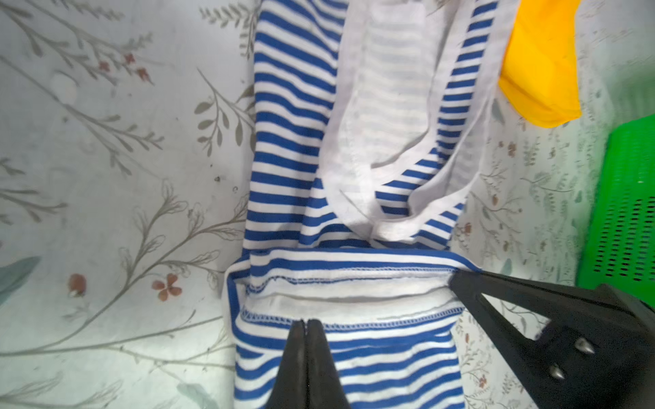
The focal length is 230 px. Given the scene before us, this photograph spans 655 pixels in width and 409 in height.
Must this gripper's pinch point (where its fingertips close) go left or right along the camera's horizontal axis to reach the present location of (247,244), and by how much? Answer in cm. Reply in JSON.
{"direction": "left", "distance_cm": 3.2}

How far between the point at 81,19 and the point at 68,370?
137mm

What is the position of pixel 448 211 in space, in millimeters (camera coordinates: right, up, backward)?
(106, -6, -173)

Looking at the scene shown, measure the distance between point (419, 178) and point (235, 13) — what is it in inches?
6.11

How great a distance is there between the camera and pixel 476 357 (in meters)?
0.236

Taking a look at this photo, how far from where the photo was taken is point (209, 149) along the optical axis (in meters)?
0.116

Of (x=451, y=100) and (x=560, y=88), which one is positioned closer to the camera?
(x=451, y=100)

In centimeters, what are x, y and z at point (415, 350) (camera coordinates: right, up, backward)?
(7.8, -10.1, -16.7)

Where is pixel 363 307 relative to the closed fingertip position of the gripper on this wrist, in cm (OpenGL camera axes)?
(3.3, -0.8, -4.3)

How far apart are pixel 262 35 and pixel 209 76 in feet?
0.116

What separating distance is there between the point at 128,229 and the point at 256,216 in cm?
5.6

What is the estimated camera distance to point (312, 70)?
0.438ft

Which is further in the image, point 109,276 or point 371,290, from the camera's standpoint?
point 371,290

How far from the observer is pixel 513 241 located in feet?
0.855

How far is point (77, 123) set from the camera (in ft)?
0.308

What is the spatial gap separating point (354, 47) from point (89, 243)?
0.170 meters

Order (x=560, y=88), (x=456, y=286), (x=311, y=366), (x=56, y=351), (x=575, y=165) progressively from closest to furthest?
1. (x=311, y=366)
2. (x=56, y=351)
3. (x=456, y=286)
4. (x=560, y=88)
5. (x=575, y=165)

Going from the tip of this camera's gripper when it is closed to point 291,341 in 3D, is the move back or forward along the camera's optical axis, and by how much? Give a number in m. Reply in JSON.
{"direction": "back", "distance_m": 0.021}

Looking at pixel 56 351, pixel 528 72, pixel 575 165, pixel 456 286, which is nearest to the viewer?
pixel 56 351

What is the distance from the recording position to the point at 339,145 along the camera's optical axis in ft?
0.450

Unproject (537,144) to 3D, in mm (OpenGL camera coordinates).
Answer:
(278, 67, -277)

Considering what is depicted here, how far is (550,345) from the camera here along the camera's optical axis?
135mm

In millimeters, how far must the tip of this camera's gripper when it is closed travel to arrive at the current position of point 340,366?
71

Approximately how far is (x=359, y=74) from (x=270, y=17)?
2.41 inches

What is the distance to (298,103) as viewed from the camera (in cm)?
13.2

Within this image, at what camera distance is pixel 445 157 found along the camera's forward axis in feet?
0.593

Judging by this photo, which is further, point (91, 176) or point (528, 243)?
point (528, 243)
